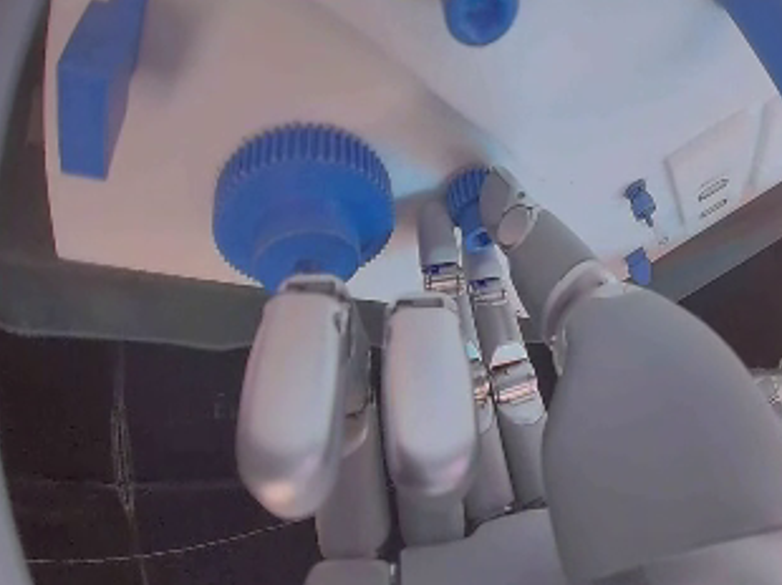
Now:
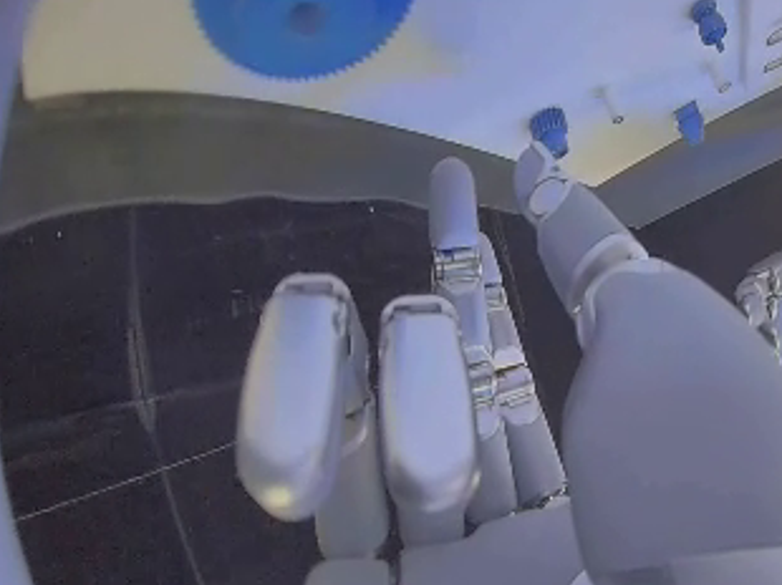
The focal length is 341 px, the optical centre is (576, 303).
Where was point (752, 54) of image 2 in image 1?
[687, 208]
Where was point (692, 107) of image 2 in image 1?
[639, 252]
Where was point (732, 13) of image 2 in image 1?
[662, 187]
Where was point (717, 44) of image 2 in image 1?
[647, 219]
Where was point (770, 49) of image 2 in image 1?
[703, 202]
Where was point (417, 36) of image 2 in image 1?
[391, 248]
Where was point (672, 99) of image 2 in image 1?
[619, 253]
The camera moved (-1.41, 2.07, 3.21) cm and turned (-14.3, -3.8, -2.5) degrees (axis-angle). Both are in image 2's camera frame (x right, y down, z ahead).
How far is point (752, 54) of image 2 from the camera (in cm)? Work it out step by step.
In image 1: (687, 208)
Lens distortion: too large to triangulate
Depth by eye ≈ 17.9 cm
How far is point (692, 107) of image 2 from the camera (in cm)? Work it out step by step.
In image 1: (639, 252)
Lens distortion: too large to triangulate
Depth by eye ≈ 23.9 cm
